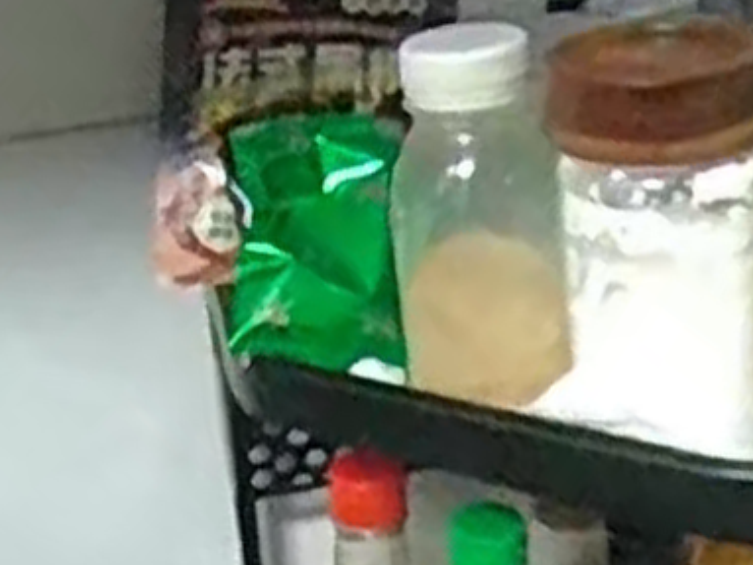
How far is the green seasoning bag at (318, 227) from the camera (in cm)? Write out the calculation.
Endpoints: (319, 112), (319, 369)
Physical span ~ 9.3 cm
Span in the image = 369 - 112 = 257 px
Focal length ~ 1530 px
Depth = focal length * physical span / span in the image = 1530 * 9.3 / 257 = 55.4 cm
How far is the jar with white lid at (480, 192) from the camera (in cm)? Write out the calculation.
Endpoints: (457, 22), (490, 406)
Physical span ~ 12.2 cm
Span in the image = sqrt((490 - 457)**2 + (406 - 22)**2) = 385 px
Depth = focal length * physical span / span in the image = 1530 * 12.2 / 385 = 48.5 cm
